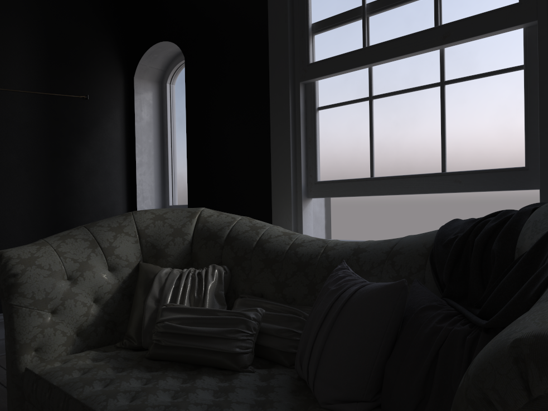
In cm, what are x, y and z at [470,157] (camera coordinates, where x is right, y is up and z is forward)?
(96, 23, 241)

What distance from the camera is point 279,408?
1.63 metres

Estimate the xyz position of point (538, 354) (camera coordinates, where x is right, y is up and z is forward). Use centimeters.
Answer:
(36, -20, 67)

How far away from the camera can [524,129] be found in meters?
2.23

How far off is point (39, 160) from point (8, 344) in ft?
7.41

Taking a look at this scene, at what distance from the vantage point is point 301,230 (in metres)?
3.09

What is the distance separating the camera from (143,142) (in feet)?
15.7

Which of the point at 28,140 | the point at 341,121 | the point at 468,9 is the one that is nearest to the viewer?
the point at 468,9

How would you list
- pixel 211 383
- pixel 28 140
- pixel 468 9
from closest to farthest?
pixel 211 383 → pixel 468 9 → pixel 28 140

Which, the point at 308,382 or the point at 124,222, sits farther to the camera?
the point at 124,222

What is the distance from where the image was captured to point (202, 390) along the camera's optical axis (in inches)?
71.5

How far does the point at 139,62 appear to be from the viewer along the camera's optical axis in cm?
465

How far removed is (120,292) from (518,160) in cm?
207

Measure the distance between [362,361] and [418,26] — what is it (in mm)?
1768

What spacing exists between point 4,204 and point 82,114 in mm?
1040

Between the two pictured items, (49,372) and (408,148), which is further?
(408,148)

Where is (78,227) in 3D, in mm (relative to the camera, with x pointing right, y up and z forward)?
(-1080, -121, 2739)

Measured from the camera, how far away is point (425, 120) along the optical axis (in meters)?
2.58

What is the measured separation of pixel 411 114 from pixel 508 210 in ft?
3.36

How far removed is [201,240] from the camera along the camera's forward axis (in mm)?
2749

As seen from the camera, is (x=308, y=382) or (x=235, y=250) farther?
(x=235, y=250)

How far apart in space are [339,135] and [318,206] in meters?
0.61

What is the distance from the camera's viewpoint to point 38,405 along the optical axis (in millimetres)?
2091
